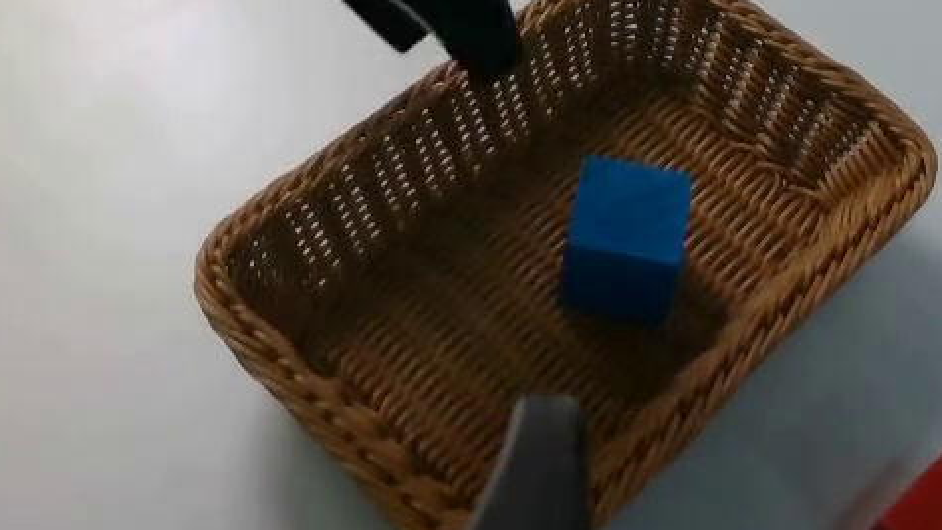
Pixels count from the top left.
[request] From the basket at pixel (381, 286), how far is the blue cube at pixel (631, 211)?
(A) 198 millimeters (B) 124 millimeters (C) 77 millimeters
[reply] B
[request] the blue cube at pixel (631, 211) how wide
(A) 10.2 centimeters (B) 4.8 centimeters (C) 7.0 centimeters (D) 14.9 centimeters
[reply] B
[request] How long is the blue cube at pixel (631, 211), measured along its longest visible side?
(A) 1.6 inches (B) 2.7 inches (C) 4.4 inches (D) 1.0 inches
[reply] B
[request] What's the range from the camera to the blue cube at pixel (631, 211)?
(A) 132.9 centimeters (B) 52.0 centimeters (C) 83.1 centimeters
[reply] B
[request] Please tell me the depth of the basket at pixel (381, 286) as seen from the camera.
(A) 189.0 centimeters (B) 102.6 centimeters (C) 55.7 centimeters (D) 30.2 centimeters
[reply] C
